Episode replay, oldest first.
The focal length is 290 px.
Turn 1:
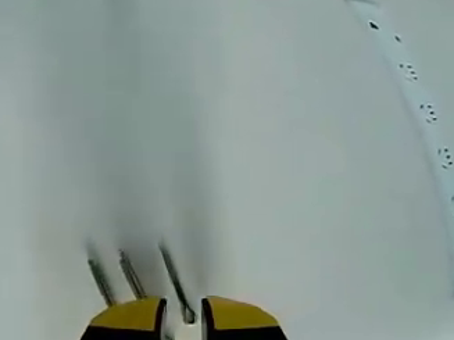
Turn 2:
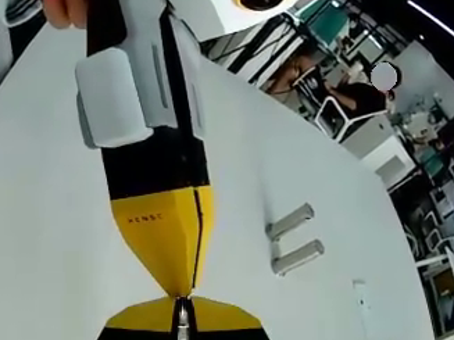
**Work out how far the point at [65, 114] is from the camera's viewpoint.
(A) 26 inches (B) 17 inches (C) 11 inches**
C

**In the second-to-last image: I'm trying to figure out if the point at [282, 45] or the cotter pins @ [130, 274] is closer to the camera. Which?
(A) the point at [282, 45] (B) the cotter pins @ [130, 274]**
B

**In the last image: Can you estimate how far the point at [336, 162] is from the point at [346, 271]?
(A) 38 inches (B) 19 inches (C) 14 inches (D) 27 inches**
C

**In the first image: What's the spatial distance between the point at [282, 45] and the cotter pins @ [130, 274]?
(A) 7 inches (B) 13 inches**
A

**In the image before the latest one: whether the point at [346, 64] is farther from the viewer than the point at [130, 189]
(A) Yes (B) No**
A

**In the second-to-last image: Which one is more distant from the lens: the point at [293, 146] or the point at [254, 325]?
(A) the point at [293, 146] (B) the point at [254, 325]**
A

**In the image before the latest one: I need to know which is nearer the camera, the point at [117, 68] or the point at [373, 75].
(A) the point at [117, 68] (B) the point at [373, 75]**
A

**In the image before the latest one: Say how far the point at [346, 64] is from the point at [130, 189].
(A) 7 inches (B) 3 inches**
A

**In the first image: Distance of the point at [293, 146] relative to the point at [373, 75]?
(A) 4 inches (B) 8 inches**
A

